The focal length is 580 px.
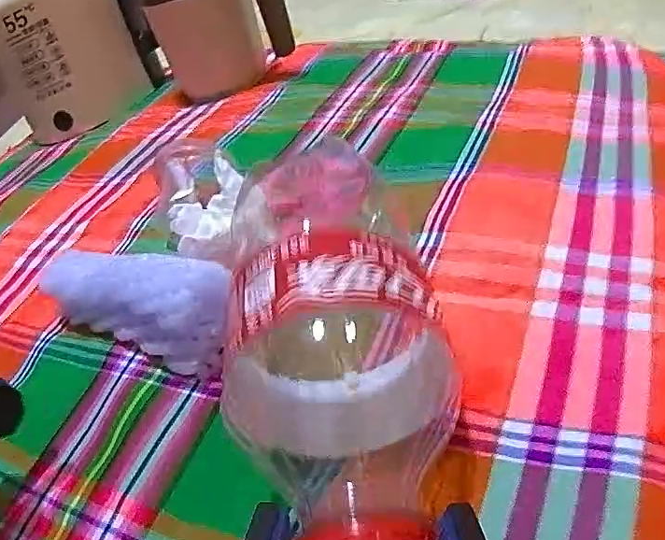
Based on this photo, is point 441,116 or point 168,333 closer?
point 168,333

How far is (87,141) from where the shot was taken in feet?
1.478

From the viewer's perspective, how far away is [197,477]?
0.172 meters

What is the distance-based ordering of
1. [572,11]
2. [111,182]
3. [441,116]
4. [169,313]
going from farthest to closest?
[572,11] → [111,182] → [441,116] → [169,313]

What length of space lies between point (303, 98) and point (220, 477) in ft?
0.942

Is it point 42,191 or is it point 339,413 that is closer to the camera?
point 339,413

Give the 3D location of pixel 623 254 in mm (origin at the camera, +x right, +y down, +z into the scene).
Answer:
(112, -10, 205)

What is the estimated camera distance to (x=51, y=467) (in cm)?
18.9

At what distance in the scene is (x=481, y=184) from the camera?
0.259 meters

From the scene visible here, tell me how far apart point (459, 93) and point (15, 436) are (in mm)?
306

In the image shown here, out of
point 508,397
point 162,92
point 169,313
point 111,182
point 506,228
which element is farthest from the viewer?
point 162,92

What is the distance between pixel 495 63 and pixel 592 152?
0.446 ft

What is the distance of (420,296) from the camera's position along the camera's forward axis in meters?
0.138

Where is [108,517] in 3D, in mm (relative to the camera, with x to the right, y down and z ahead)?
(-75, 78, 167)

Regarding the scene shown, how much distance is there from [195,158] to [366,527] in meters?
0.220

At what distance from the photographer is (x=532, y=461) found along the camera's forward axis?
149mm

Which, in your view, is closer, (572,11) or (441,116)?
(441,116)

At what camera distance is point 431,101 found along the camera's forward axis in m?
0.341

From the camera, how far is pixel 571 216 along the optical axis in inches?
9.01

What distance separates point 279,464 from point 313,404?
16mm

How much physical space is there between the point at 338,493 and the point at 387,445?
1.4cm

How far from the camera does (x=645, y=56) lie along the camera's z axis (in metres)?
0.365

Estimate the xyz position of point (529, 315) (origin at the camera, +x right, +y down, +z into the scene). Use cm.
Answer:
(6.8, 1.4, 19.2)
